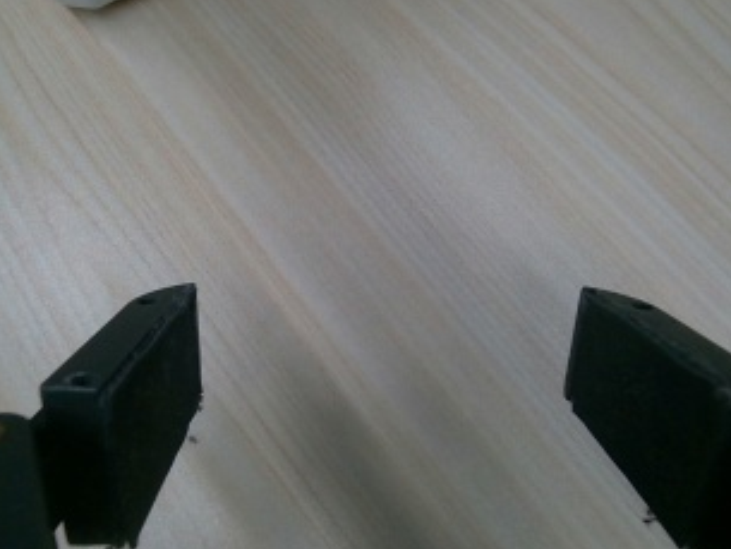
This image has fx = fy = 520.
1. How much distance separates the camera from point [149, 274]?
14.1 centimetres
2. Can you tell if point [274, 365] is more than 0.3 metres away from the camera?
nope
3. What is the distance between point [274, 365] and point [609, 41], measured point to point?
14.7 centimetres
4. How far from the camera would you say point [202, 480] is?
12.9 centimetres
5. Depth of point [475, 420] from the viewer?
13.9 centimetres
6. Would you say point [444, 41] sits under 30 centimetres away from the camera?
yep
